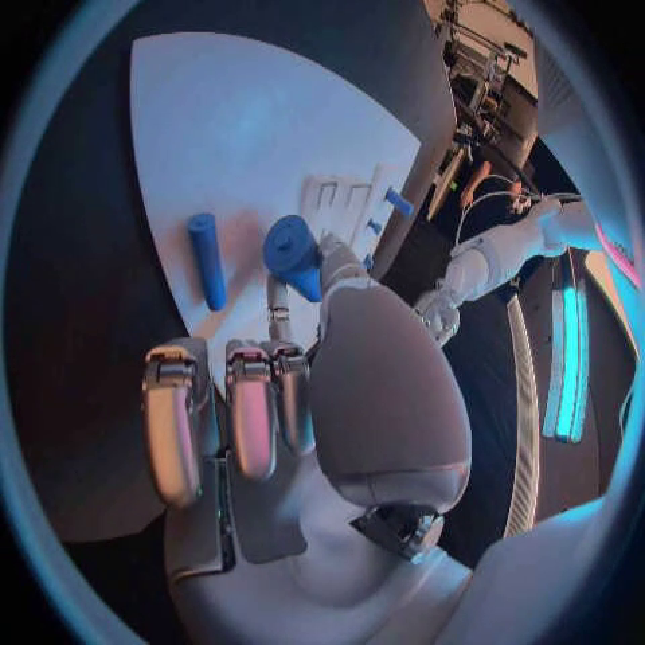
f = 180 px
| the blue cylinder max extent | 5 cm |
